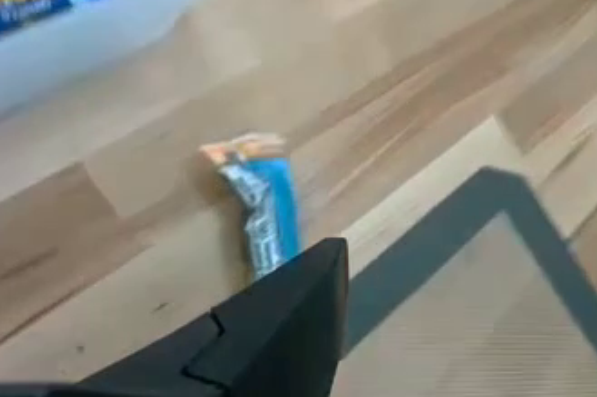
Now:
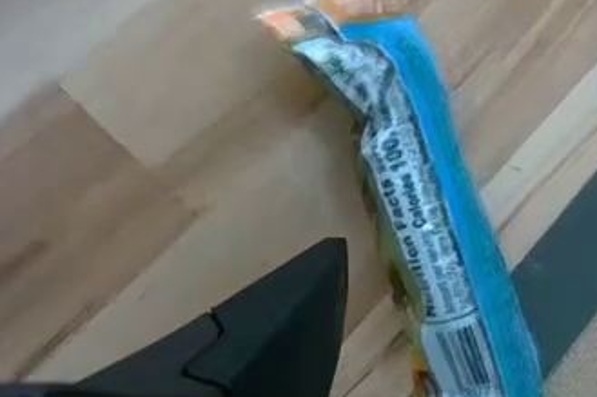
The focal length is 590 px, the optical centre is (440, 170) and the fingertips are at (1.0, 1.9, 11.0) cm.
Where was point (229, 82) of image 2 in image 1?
[176, 179]
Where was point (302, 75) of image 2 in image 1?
[219, 183]
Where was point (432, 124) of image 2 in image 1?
[285, 219]
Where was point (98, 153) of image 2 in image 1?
[96, 206]
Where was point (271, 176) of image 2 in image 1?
[190, 233]
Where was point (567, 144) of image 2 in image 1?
[364, 238]
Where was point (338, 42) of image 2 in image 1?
[243, 169]
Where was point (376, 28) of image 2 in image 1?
[264, 163]
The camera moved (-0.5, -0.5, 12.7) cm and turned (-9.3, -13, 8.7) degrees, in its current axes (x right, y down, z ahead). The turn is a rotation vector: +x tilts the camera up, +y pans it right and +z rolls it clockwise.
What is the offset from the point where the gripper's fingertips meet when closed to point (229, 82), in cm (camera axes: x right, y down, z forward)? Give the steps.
Same point in image 1: (176, 179)
Lens distortion: small
Without the rotation = (176, 179) rotated by (9.3, 13, -8.7) degrees = (320, 113)
Shift in x = 320 - 229 = 91 px
Pixels from centre = 320 - 440 = -120 px
Depth = (focal length * move right - pixels from centre * move ahead) / shift = (590 * (-0.5) - (-120) * 12.7) / 91 = (-295 - (-1524)) / 91 = 1229 / 91 = 13.5 cm
Right of the camera = (x - centre x) * depth / focal length = (229 - 440) * 13.5 / 590 = -4.8 cm
Down from the camera = (y - centre y) * depth / focal length = (82 - 170) * 13.5 / 590 = -2.0 cm
Offset = (right, down, depth) - fingertips = (-4.8, -2.0, 13.5) - (1.0, 1.9, 11.0) = (-5.8, -3.9, 2.5) cm
Between the fingers? no
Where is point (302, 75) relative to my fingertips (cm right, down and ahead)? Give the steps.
Same point in image 1: (219, 183)
Lens distortion: small
Without the rotation = (219, 183) rotated by (9.3, 13, -8.7) degrees = (358, 111)
Shift in x = 358 - 302 = 56 px
Pixels from centre = 358 - 440 = -82 px
Depth = (focal length * move right - pixels from centre * move ahead) / shift = (590 * (-0.5) - (-82) * 12.7) / 56 = (-295 - (-1041.4)) / 56 = 746.4 / 56 = 13.3 cm
Right of the camera = (x - centre x) * depth / focal length = (302 - 440) * 13.3 / 590 = -3.1 cm
Down from the camera = (y - centre y) * depth / focal length = (75 - 170) * 13.3 / 590 = -2.1 cm
Offset = (right, down, depth) - fingertips = (-3.1, -2.1, 13.3) - (1.0, 1.9, 11.0) = (-4.1, -4.0, 2.3) cm
Between the fingers? no
